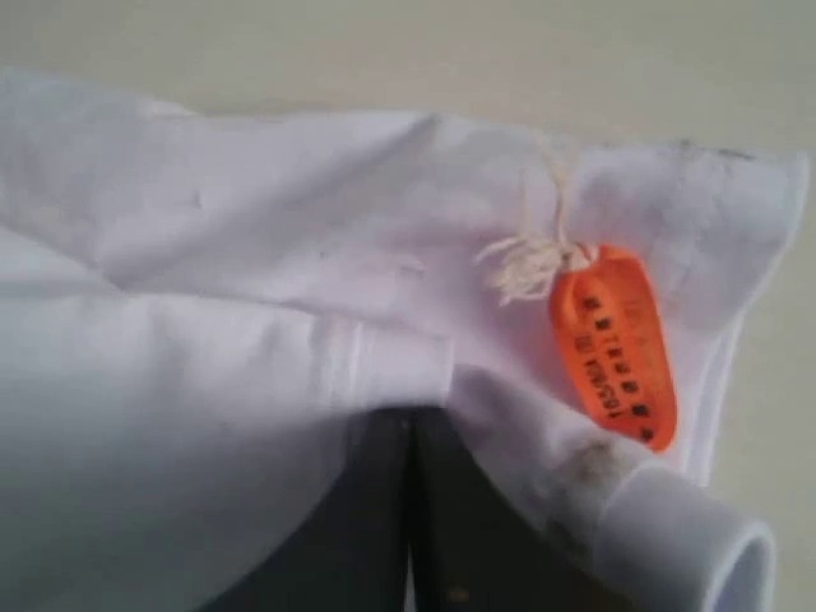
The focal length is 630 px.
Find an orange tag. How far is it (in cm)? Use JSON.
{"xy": [604, 318], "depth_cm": 10.9}
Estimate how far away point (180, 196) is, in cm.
12.5
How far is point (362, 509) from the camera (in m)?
0.081
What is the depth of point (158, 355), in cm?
11.7
